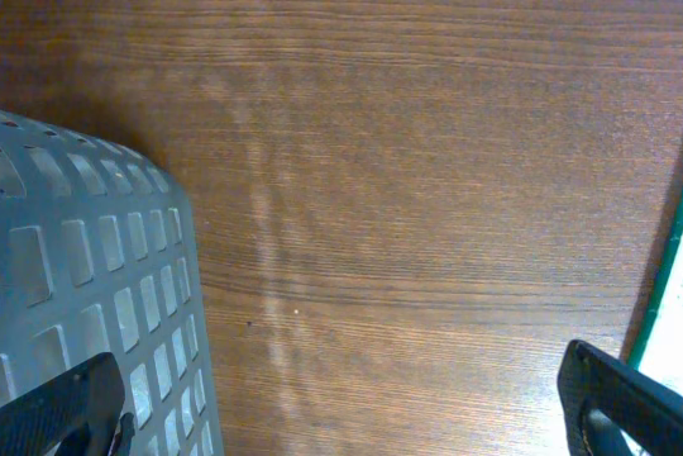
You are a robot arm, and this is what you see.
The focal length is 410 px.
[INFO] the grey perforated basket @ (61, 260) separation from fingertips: 0.12 metres
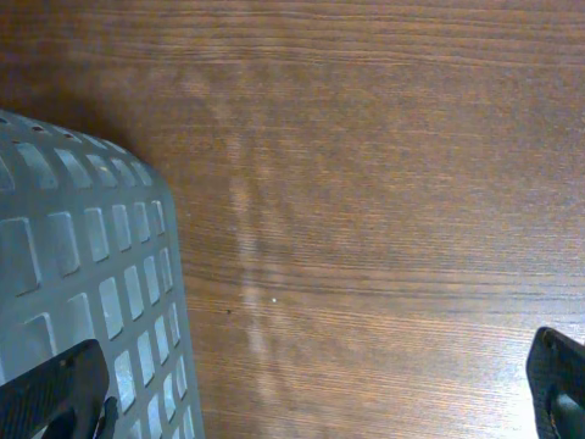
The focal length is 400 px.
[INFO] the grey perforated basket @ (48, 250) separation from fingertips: 0.12 metres
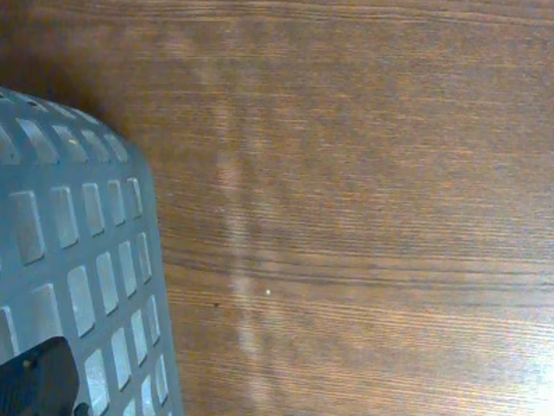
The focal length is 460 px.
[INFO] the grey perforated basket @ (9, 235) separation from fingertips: 0.12 metres
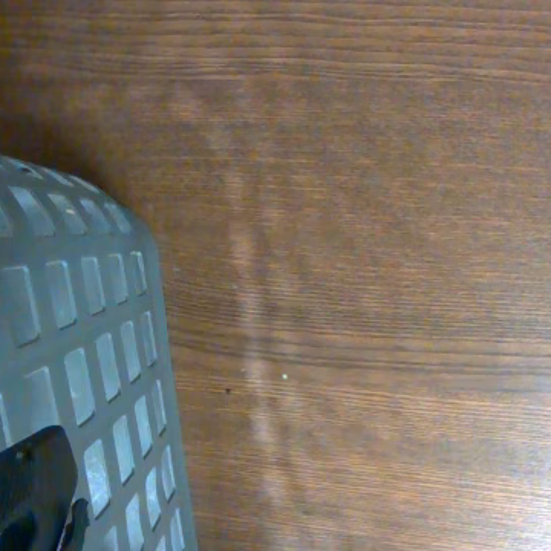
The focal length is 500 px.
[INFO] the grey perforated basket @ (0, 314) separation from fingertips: 0.12 metres
